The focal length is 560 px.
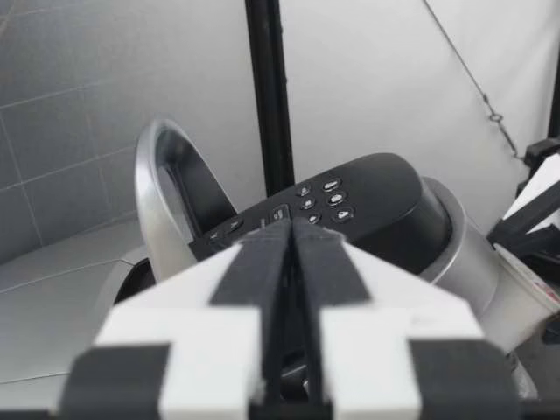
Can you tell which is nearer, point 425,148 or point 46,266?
point 46,266

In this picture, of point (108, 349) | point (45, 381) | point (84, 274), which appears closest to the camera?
point (108, 349)

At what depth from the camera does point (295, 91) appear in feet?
1.579

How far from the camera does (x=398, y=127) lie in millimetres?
604

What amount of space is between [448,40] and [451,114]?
0.285ft

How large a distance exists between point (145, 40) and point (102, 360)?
0.352 meters

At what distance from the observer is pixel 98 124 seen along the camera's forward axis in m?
0.374

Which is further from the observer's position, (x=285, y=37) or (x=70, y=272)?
(x=285, y=37)

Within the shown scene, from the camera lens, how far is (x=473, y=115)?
70.2 cm

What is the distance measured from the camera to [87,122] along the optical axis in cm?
36.8

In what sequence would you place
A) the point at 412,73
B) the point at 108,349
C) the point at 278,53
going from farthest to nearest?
1. the point at 412,73
2. the point at 278,53
3. the point at 108,349

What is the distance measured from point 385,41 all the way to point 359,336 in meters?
0.527

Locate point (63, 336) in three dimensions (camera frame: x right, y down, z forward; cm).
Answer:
(-10.9, 6.1, 26.0)

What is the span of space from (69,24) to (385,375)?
0.344m

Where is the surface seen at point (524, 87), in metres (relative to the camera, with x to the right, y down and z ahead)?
(0.316, -0.164, 0.774)

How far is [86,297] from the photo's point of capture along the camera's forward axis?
0.289 m

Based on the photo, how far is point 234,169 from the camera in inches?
18.13

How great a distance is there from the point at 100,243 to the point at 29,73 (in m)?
0.111

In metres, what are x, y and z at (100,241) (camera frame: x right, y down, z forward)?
(-0.124, 0.022, 0.351)

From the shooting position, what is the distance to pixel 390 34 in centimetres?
55.5

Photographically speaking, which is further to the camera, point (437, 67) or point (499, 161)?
point (499, 161)

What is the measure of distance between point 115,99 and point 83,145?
0.038 m

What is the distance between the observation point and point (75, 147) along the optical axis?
36.8 cm
